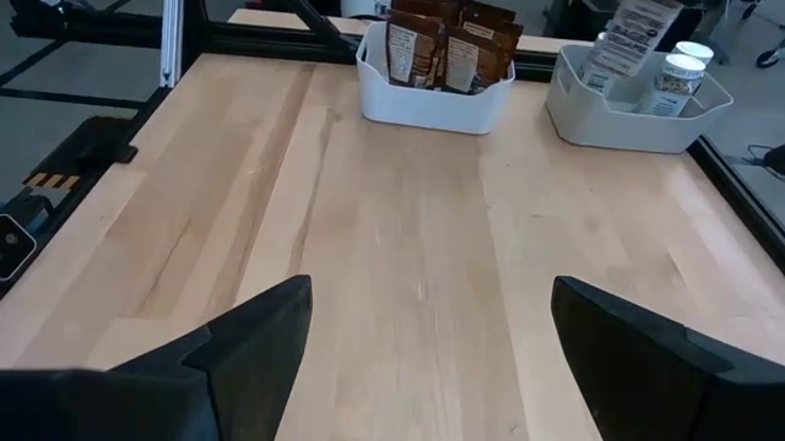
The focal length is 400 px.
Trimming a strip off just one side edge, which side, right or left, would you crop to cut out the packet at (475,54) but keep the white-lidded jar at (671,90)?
Left.
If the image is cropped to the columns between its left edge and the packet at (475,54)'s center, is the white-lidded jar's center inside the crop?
No.
